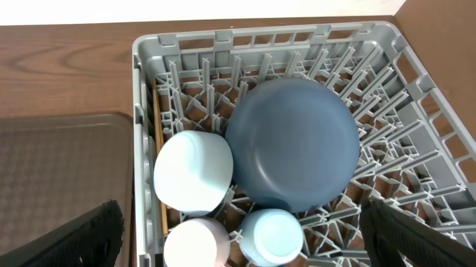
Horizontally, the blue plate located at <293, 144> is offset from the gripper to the right.
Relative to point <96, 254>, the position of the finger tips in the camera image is higher.
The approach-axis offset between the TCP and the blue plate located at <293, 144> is 204 mm.
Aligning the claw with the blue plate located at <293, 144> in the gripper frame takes 73 mm to the right and 73 mm down.
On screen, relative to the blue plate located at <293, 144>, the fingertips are lower.
